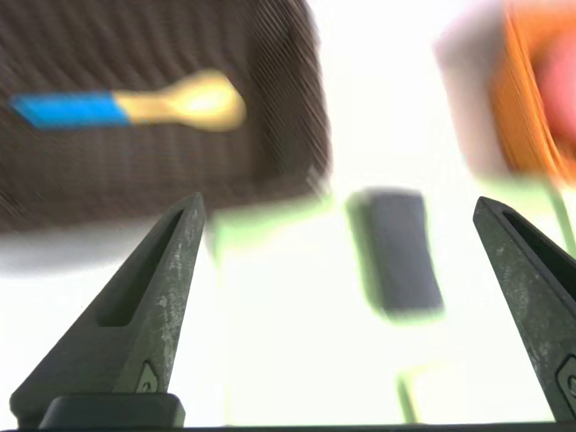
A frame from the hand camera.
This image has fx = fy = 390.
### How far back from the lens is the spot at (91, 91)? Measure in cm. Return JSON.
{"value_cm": 37.0}

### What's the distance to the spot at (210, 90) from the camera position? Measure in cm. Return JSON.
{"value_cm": 38.2}

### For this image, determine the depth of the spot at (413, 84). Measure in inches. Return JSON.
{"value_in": 17.0}

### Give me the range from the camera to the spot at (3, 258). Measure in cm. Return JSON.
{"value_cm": 33.2}

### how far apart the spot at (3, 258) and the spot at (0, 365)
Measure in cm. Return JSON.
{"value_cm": 8.4}

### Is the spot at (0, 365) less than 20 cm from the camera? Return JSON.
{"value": false}

